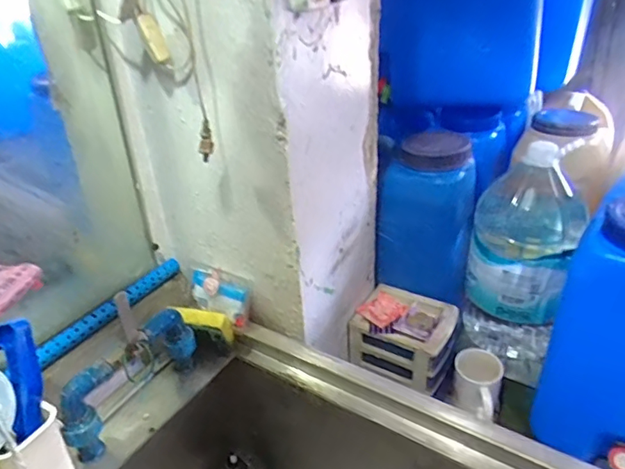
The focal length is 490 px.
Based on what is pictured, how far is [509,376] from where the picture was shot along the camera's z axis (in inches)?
38.94

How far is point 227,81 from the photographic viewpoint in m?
0.587

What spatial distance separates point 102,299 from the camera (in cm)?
72.5

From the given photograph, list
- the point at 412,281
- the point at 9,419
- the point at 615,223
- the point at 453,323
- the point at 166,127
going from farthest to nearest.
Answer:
the point at 412,281
the point at 453,323
the point at 166,127
the point at 615,223
the point at 9,419

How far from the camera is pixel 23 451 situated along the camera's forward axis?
20.28 inches

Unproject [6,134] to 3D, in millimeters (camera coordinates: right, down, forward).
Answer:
(-1218, -397, 1946)

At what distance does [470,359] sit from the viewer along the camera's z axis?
2.986ft

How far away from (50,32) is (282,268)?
1.642 ft

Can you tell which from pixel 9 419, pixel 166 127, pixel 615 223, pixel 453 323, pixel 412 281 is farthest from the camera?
pixel 412 281

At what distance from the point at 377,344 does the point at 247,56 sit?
1.850ft

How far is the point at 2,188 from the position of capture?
5.857ft

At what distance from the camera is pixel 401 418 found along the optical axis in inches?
24.97

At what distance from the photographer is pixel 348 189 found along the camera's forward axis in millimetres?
774

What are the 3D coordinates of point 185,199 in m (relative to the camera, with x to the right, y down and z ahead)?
(-0.194, -0.053, 0.745)

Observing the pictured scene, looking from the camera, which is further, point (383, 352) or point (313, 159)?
point (383, 352)

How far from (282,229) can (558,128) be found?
2.134 ft

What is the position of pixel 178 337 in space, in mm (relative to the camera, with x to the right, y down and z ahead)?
(-191, 147, 699)

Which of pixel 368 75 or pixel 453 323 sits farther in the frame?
pixel 453 323

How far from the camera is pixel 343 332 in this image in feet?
2.997

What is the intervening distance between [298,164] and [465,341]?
697mm

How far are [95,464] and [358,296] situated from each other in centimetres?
51.0

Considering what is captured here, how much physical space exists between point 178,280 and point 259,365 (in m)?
0.206

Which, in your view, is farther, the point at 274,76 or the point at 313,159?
the point at 313,159
